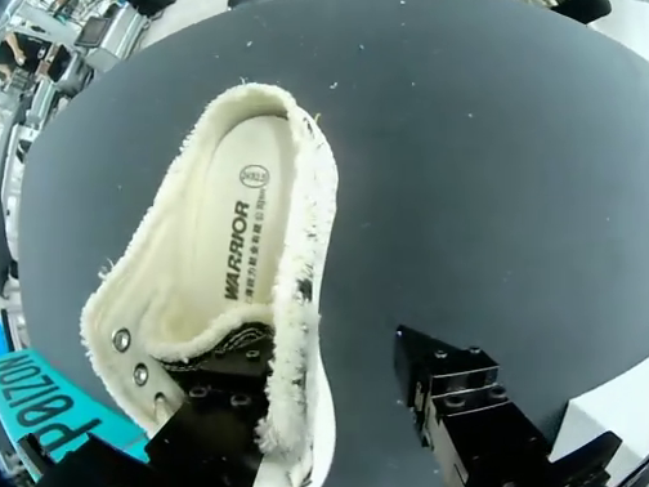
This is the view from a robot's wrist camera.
- the surface at (350,217) behind the surface at (228,174) (depth): 2.8 cm.
- the surface at (407,325) behind the surface at (493,387) (depth): 7.7 cm.
- depth of the surface at (421,280): 14.3 cm.
- depth to the surface at (344,115): 15.1 cm.
- the surface at (493,27) z distance from camera: 13.2 cm.
- the surface at (493,27) to the surface at (493,387) dist: 24.2 cm.
